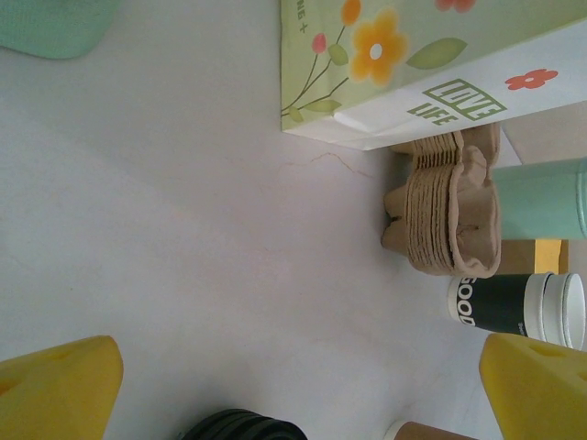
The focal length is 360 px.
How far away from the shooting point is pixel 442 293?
464mm

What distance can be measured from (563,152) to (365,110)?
2.184 ft

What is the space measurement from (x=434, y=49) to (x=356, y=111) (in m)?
0.064

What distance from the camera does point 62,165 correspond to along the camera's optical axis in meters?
0.190

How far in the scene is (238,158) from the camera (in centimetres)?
26.5

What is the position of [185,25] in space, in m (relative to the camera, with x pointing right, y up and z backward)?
(-0.073, 0.130, -0.240)

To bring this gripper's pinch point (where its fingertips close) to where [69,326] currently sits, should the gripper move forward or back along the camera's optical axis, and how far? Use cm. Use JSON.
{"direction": "forward", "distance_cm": 9.6}

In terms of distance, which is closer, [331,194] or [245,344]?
[245,344]

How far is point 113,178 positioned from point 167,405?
0.143 m

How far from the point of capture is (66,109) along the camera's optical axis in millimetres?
192

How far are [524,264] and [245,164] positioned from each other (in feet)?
1.641

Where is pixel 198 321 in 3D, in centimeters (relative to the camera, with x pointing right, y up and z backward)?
(-6.3, -6.7, -23.8)

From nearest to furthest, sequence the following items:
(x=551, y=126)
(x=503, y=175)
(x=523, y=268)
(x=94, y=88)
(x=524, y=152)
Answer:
1. (x=94, y=88)
2. (x=503, y=175)
3. (x=523, y=268)
4. (x=551, y=126)
5. (x=524, y=152)

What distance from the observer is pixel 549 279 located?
40.1 centimetres

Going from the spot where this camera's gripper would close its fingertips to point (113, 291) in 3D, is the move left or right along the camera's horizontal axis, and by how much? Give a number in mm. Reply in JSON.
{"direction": "left", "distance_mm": 105}

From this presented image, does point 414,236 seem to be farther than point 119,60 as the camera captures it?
Yes

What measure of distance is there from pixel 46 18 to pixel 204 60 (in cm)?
9.6

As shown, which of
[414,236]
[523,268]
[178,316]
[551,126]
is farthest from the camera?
[551,126]

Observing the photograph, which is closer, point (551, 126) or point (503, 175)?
point (503, 175)

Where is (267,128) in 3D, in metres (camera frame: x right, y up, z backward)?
(-0.021, 0.071, -0.283)

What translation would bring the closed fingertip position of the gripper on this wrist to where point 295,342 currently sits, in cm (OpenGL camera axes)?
(0.0, -6.6, -20.1)

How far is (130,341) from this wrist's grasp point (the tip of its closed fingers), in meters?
0.156

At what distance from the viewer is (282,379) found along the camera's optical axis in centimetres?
28.4

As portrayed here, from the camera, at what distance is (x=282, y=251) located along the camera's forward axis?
0.949 feet

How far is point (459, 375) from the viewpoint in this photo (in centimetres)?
48.9

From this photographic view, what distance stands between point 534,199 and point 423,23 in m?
0.349

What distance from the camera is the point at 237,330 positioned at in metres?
0.258
